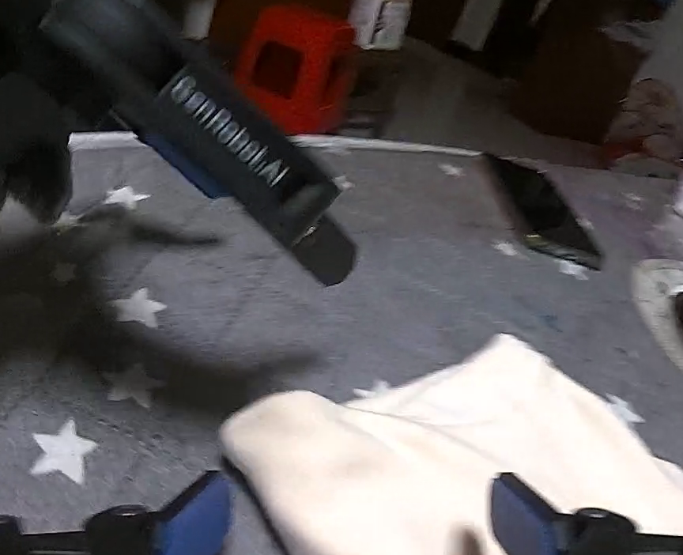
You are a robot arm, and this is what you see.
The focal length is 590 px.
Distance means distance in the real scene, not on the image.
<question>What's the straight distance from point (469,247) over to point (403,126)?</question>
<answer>252 centimeters</answer>
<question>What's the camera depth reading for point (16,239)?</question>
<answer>25 centimeters</answer>
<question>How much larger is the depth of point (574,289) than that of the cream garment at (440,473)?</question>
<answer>20 centimeters</answer>
